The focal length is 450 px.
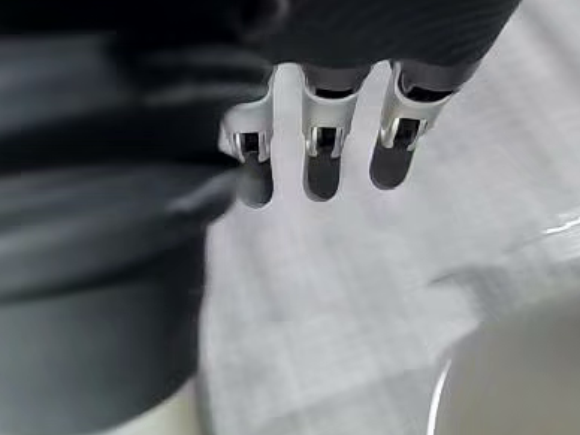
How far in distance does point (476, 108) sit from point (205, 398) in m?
0.52

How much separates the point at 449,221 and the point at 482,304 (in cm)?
10.5

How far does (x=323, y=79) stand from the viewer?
0.11 metres

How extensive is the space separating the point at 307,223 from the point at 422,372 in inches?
9.23

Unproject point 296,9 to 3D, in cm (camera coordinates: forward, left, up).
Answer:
(6.0, -0.1, 2.8)

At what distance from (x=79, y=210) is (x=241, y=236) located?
1.935 feet

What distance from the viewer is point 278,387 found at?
1.823 feet

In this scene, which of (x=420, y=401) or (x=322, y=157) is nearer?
(x=322, y=157)

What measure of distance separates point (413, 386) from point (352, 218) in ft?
0.71

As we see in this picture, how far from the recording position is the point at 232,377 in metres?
0.58

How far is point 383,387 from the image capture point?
517 millimetres

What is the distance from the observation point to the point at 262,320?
59.0cm

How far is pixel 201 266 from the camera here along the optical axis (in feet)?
0.22

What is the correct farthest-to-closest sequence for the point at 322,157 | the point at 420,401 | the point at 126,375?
the point at 420,401 > the point at 322,157 > the point at 126,375

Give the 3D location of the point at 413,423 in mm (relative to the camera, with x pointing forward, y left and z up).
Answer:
(495, -136, -228)

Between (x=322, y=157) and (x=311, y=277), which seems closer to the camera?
(x=322, y=157)

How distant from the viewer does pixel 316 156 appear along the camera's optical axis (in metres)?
0.16

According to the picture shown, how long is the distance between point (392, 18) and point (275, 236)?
1.832 ft

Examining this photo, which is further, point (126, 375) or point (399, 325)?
point (399, 325)

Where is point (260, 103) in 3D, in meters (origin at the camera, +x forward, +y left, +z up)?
(0.126, 0.008, 0.032)

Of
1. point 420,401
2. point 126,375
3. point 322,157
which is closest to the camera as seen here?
point 126,375

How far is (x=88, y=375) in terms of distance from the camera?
56 millimetres

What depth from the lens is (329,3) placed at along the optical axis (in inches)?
2.40
